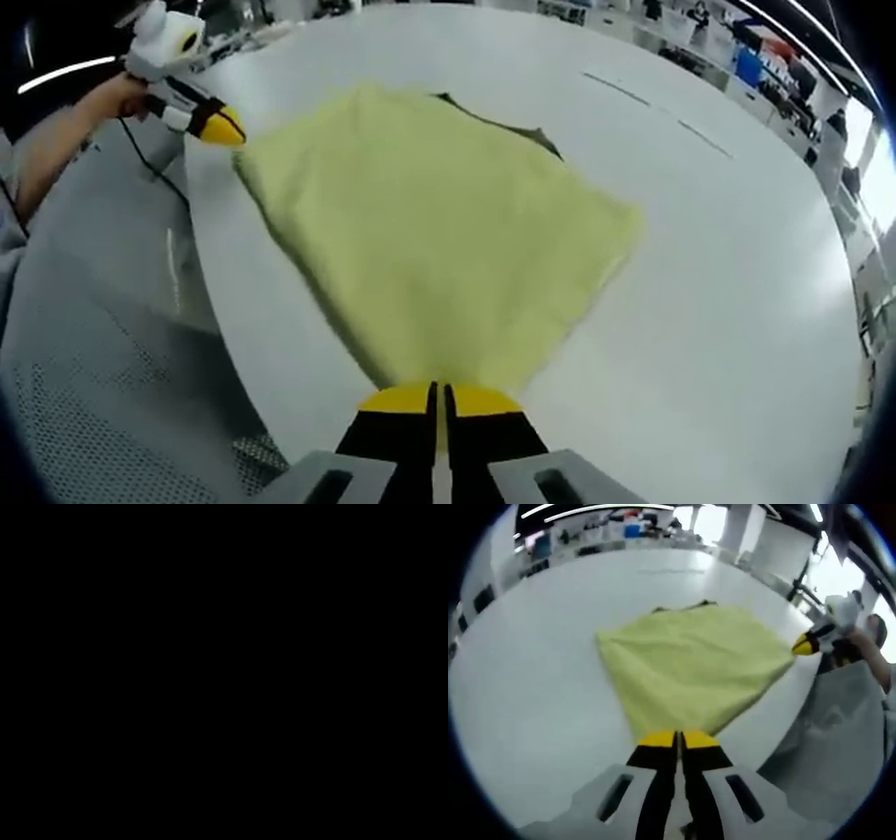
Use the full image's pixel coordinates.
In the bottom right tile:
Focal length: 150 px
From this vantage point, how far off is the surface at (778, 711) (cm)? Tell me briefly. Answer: Measured from the camera, the surface at (778, 711) is 18.3 centimeters away.
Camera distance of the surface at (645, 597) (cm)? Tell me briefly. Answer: Measured from the camera, the surface at (645, 597) is 30.9 centimeters away.
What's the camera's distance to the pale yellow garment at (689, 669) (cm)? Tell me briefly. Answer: The pale yellow garment at (689, 669) appears at a camera distance of 20.4 centimeters.
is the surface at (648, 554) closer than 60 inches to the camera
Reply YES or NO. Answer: YES.
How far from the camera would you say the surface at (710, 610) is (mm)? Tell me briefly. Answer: In this image, the depth of the surface at (710, 610) is roughly 302 millimeters.
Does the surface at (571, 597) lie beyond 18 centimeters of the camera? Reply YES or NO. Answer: YES.
